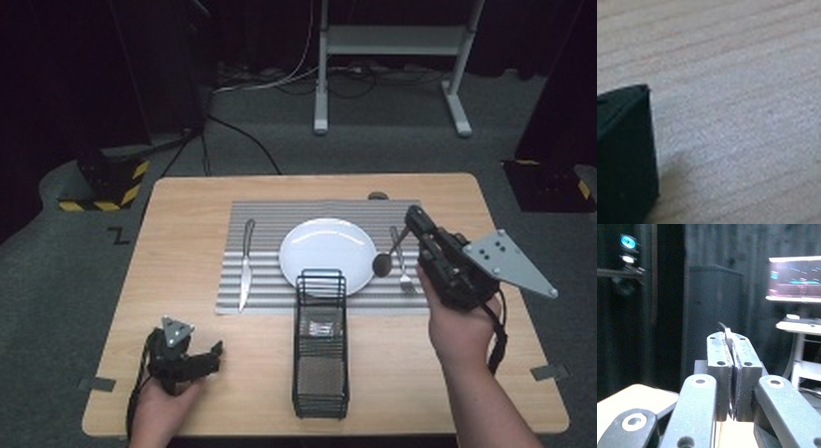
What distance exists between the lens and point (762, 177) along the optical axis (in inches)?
4.22

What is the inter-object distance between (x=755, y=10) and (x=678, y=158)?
43 mm

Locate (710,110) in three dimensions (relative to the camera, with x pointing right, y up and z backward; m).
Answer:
(0.001, 0.000, -0.116)

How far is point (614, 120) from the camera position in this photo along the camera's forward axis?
8.2cm

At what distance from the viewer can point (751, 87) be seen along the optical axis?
0.116 metres

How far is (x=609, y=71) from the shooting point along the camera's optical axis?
124mm

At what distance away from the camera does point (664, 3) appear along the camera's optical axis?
130 millimetres

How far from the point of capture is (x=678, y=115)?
11.7 centimetres

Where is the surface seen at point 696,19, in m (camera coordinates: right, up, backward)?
(-0.003, 0.023, -0.127)

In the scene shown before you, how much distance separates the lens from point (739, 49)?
12.2cm

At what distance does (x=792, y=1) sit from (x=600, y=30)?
49 mm

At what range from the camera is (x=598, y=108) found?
0.285 ft

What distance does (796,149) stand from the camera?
0.356ft

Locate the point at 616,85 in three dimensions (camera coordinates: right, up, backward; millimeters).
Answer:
(-21, 6, -122)
